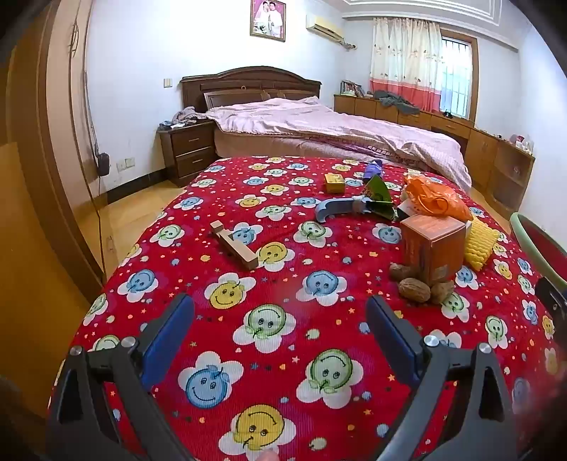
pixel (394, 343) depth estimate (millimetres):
70
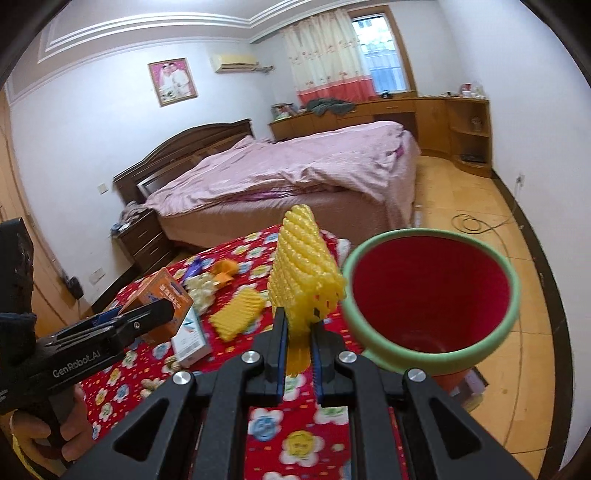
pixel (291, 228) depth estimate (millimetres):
134
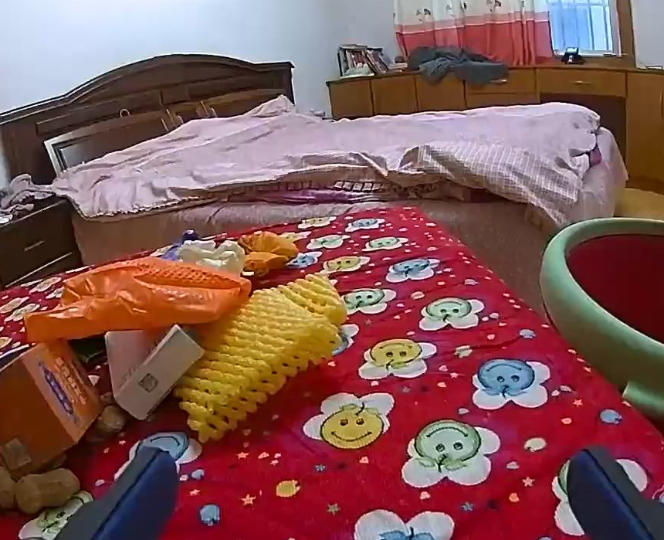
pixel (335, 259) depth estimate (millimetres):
383
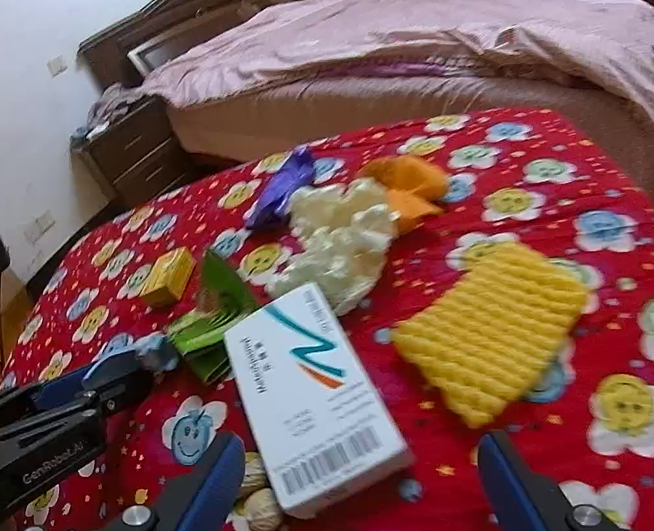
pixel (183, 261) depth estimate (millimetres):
268
